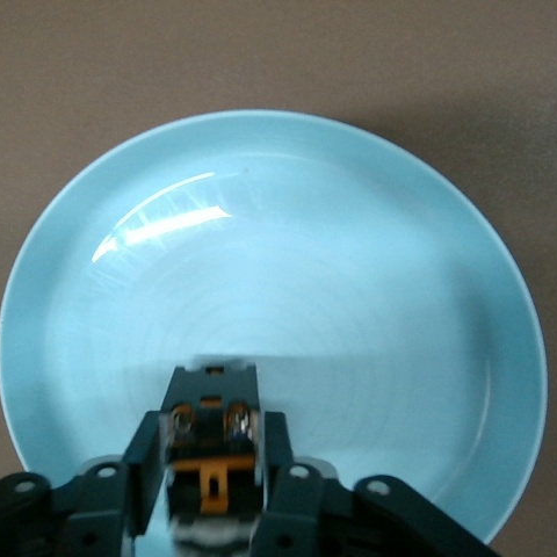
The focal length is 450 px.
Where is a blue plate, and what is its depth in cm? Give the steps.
Pixel: (286, 243)
Edges: (11, 277), (542, 346)
Size in the image = √((542 − 11)² + (346 − 277)²) = 535 px
Real size ≈ 17.2 cm
Distance from the camera = focal length × real size / size in the image = 450 × 17.2 / 535 = 14.5 cm
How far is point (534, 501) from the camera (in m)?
0.163
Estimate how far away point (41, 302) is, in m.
0.163
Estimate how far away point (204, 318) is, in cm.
16.2
